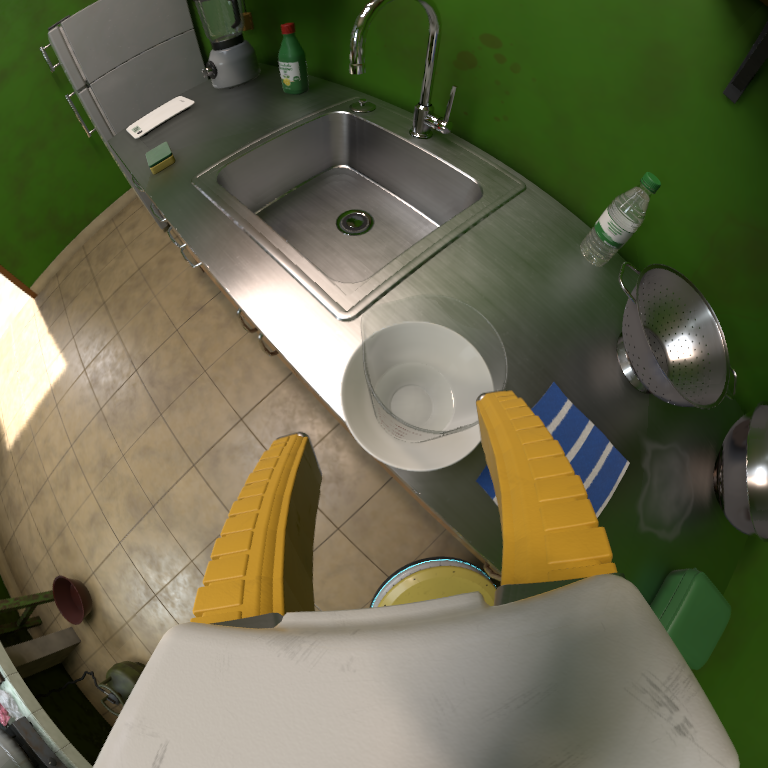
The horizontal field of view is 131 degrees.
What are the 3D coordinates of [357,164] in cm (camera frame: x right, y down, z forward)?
(-7.1, -59.1, 77.4)

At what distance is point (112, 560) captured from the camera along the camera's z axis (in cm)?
108.1

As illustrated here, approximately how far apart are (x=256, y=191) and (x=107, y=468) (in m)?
1.450

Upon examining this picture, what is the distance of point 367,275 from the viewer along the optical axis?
689mm

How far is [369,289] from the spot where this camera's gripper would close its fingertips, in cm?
35.8

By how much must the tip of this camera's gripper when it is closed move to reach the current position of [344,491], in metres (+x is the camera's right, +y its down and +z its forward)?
(-0.160, 0.389, 1.094)

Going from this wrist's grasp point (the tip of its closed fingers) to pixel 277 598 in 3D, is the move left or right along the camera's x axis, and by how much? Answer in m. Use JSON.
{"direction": "left", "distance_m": 0.030}

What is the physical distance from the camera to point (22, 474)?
1.133 metres

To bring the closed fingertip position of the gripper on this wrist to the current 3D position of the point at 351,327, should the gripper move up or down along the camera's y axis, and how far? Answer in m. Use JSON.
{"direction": "up", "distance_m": 0.107}

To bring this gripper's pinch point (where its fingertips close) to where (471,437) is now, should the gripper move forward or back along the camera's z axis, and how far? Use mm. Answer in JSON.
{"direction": "forward", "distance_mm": 192}

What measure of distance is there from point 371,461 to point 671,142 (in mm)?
1323

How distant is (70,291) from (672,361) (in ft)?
9.472

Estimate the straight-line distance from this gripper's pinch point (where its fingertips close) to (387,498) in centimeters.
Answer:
116.9

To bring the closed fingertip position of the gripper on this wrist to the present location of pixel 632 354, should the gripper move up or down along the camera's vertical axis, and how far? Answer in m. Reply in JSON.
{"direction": "up", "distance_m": 0.071}

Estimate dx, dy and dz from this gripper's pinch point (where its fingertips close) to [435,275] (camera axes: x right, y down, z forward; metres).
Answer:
(0.073, -0.196, 0.331)

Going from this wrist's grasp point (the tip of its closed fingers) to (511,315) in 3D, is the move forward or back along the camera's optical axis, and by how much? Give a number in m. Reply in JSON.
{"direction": "forward", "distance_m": 0.316}

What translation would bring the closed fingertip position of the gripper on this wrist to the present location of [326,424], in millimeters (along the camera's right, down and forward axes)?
(-237, 134, 1169)

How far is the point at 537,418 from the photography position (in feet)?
0.382

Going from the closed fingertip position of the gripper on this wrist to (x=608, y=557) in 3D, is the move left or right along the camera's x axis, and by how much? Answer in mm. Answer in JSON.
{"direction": "right", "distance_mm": 38}

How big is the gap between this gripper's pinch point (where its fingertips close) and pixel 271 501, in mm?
76
